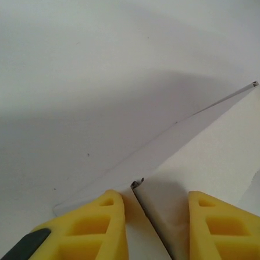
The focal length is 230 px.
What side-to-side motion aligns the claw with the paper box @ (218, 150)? Right 0.029 m
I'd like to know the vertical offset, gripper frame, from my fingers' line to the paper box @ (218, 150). Up 0.006 m
